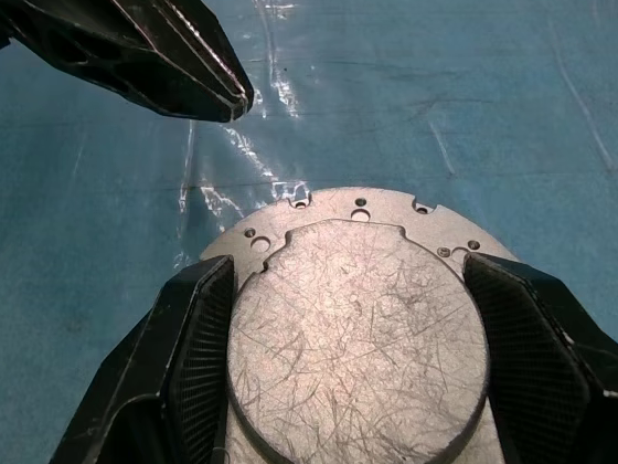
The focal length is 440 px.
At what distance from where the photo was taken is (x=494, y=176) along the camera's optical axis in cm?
17.1

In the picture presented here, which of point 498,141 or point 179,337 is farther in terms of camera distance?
point 498,141

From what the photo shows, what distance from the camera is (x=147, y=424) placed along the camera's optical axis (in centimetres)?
6.0

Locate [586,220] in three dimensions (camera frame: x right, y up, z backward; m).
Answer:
(0.102, 0.004, -0.162)

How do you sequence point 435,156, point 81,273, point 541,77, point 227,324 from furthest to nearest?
point 541,77 → point 435,156 → point 81,273 → point 227,324

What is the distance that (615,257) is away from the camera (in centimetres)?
15.3

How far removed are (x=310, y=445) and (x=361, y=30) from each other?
20.3cm

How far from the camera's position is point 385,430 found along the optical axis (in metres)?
0.074

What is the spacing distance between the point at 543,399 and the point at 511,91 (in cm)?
16.7

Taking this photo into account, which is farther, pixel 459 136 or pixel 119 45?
pixel 459 136

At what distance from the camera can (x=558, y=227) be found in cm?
16.0

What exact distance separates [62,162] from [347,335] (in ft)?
0.475

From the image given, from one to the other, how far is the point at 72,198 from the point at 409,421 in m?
0.145

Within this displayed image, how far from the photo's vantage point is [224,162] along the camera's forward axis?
17.2cm

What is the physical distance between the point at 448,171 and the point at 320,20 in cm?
11.1

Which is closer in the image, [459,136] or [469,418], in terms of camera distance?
[469,418]

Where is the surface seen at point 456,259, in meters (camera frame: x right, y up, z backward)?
(0.035, -0.006, -0.103)

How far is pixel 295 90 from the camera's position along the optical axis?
0.195 metres

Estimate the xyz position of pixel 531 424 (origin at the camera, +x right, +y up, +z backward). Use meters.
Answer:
(0.037, -0.032, -0.072)

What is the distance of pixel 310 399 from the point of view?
7.7 cm

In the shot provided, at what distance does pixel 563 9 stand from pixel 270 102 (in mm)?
172

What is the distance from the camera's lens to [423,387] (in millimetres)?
78

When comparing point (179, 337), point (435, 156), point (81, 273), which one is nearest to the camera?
point (179, 337)
